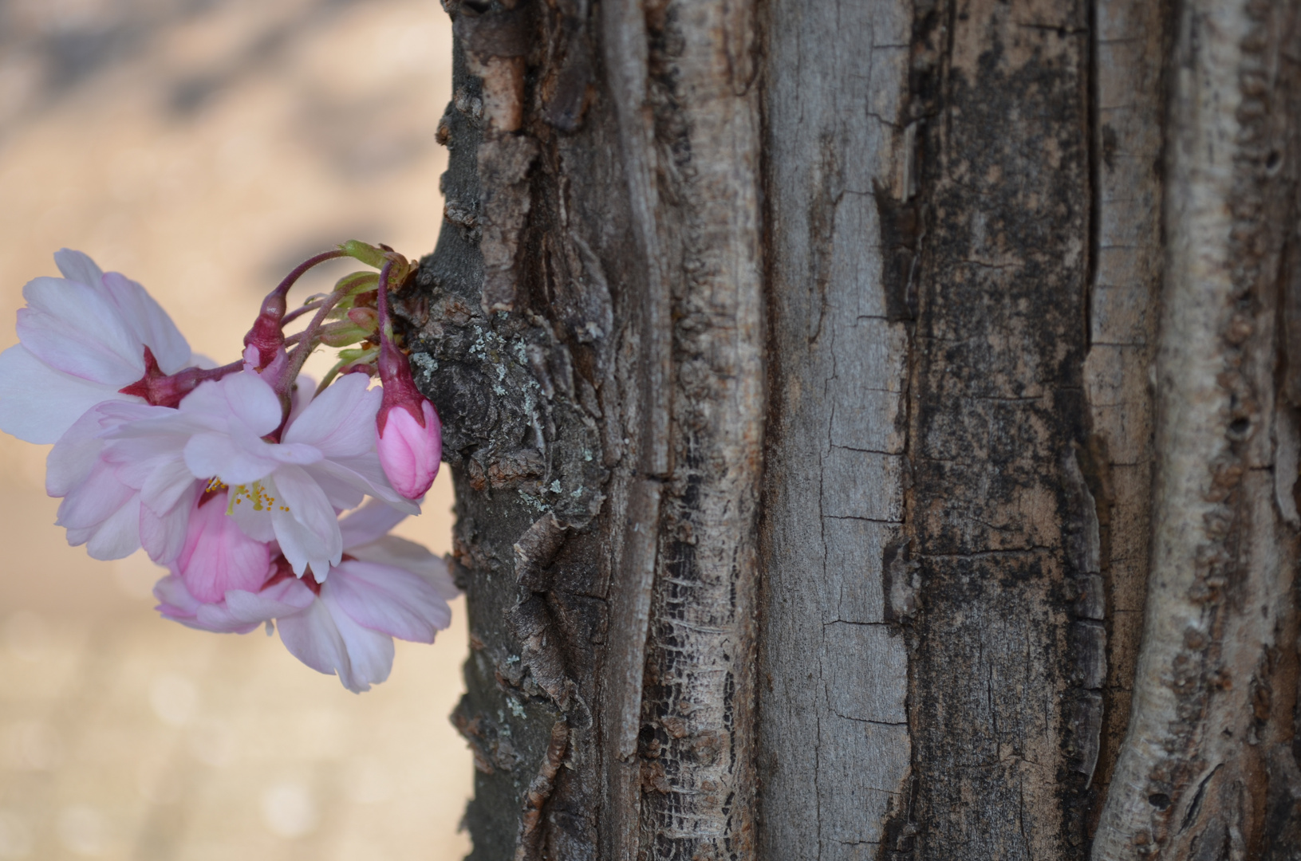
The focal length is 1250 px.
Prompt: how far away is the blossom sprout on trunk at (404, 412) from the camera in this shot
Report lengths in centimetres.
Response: 15.3

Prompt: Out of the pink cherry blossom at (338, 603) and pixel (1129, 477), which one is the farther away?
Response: pink cherry blossom at (338, 603)

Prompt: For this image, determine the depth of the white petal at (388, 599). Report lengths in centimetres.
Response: 16.9

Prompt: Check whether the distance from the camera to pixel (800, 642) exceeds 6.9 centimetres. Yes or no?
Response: yes

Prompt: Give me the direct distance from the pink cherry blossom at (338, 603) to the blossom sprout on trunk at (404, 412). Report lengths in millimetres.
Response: 32

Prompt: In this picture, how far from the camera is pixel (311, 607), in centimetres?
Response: 16.7

